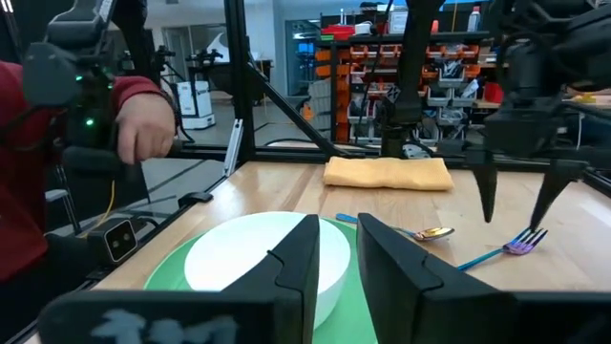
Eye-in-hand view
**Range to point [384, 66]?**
~2.210 meters

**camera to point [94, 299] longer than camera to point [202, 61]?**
nope

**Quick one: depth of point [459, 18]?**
~3.473 meters

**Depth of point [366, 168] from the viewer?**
~0.642 meters

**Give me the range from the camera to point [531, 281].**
~0.346 meters

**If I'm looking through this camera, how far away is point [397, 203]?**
~0.542 meters

